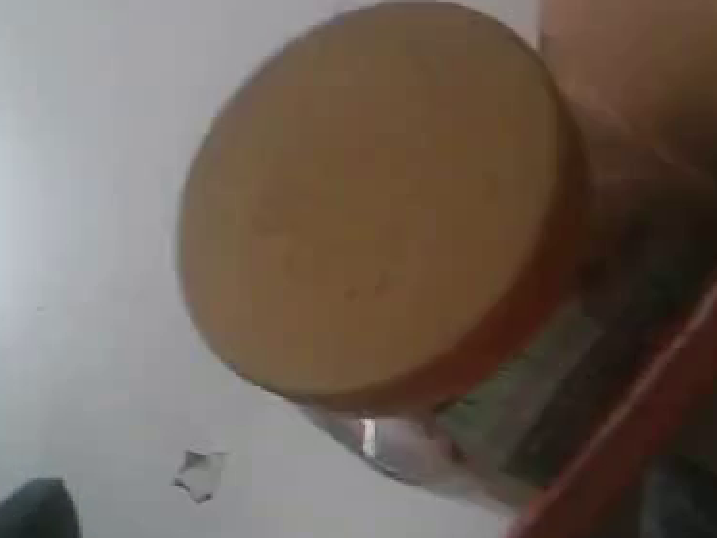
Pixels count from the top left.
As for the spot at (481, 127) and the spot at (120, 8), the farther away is the spot at (120, 8).
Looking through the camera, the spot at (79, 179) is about 485 millimeters away.
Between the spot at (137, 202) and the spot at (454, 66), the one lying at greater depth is the spot at (137, 202).
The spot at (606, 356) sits 197 millimeters from the camera.
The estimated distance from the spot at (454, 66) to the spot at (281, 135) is 42 millimeters.
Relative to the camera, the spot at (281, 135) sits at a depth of 214 millimeters.
